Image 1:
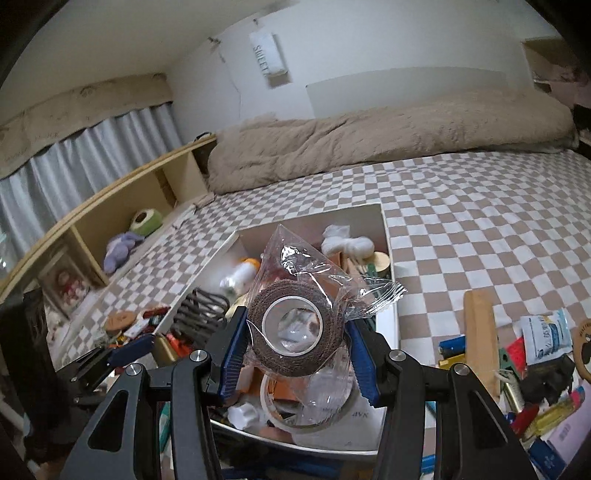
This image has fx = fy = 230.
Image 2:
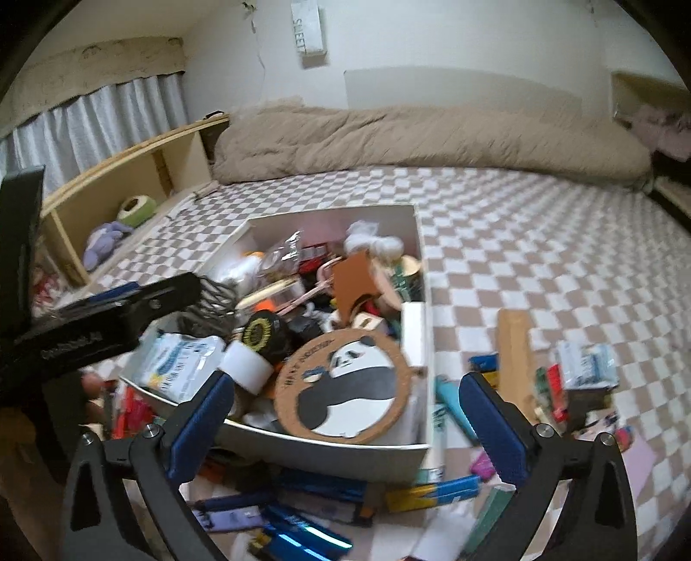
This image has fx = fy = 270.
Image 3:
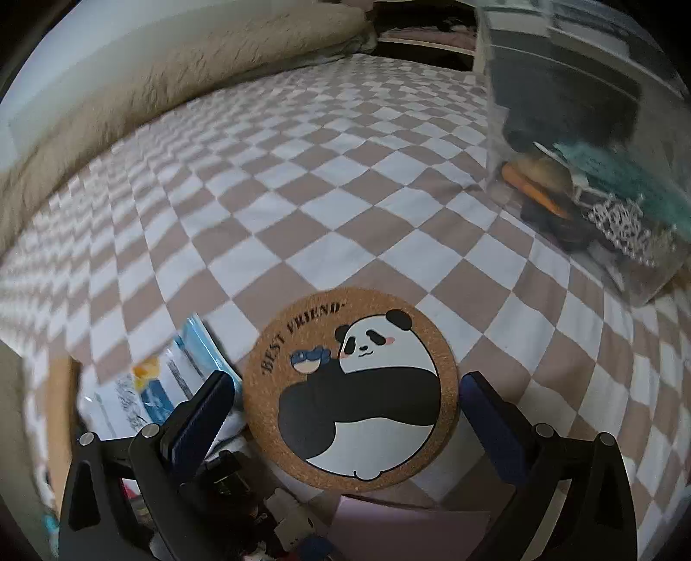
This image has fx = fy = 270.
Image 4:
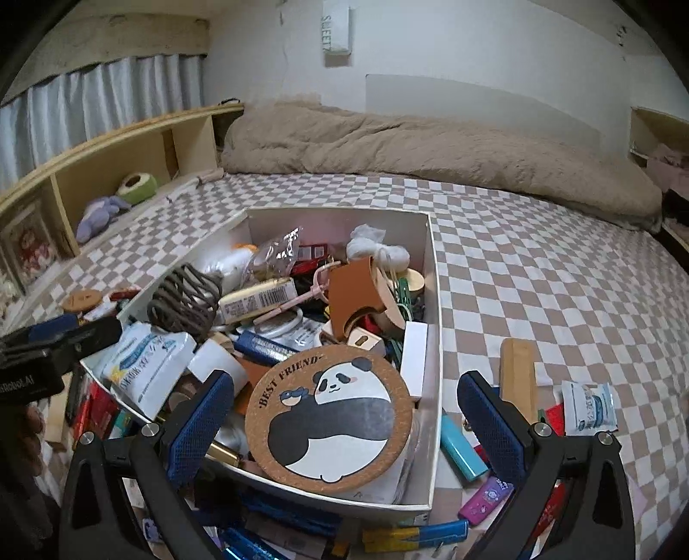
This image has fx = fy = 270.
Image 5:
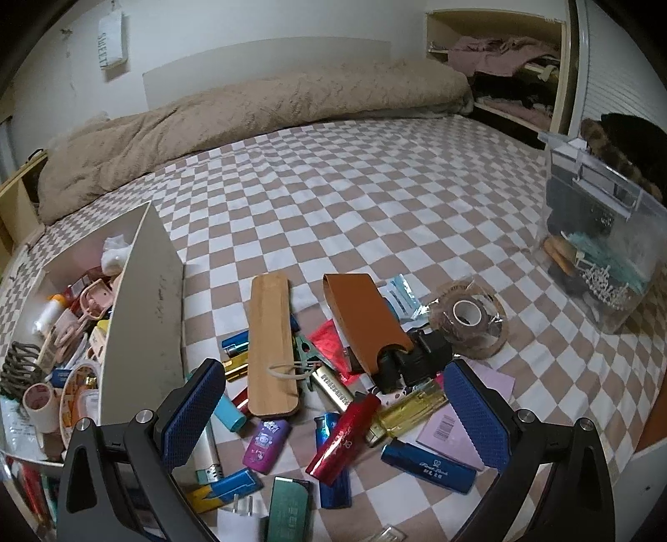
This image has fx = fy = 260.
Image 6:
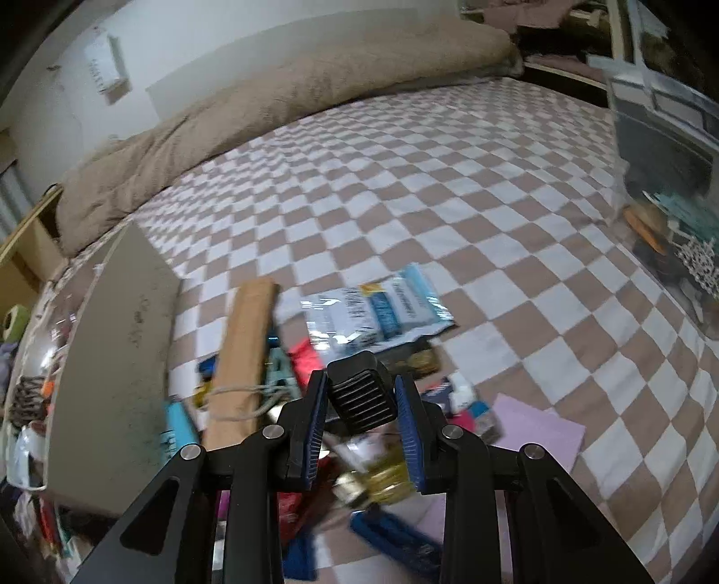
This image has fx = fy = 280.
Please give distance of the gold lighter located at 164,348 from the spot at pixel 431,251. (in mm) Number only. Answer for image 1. 409
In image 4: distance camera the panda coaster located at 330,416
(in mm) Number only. 135
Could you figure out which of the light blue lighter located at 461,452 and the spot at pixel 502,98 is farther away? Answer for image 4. spot at pixel 502,98
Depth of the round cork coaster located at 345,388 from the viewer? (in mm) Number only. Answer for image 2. 169
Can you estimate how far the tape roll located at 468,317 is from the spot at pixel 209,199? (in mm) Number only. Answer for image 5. 504
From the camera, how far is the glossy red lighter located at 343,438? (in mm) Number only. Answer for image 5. 166
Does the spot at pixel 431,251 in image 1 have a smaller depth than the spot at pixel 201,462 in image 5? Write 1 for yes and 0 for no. 0
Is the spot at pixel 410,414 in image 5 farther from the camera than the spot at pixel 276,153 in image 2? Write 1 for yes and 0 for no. 0
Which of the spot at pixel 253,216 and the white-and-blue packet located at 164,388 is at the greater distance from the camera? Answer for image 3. spot at pixel 253,216
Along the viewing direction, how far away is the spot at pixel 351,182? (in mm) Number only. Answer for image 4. 794
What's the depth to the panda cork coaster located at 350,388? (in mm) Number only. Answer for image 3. 109
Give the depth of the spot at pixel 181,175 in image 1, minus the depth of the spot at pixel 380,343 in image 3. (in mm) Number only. 934
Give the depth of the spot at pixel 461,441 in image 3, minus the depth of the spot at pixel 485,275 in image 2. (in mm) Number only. -279
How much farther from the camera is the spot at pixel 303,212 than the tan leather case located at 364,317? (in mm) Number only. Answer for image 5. 191
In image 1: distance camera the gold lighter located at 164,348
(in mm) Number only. 173
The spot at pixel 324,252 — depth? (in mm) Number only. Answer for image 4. 306
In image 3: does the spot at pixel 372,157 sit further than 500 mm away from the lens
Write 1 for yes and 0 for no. 0
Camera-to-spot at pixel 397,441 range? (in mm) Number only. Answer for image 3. 97
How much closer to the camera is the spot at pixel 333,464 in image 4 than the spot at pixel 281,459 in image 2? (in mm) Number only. 65
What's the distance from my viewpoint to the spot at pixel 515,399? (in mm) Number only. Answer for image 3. 106
